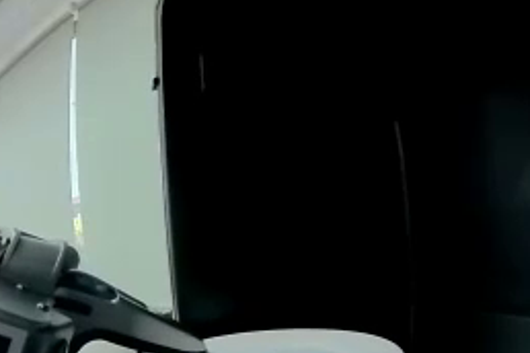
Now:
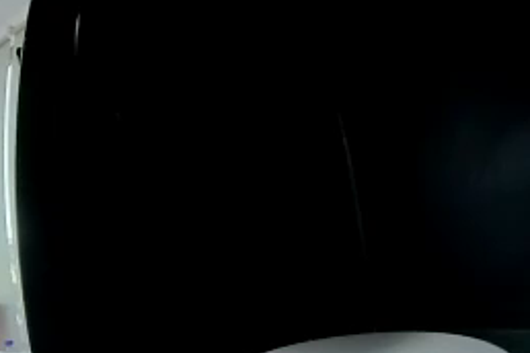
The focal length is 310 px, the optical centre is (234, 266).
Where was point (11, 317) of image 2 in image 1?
hidden
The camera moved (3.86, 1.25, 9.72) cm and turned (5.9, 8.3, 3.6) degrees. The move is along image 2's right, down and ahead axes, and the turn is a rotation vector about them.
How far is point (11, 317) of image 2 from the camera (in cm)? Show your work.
Same point in image 1: hidden, so can't triangulate
Depth ≈ 148.7 cm
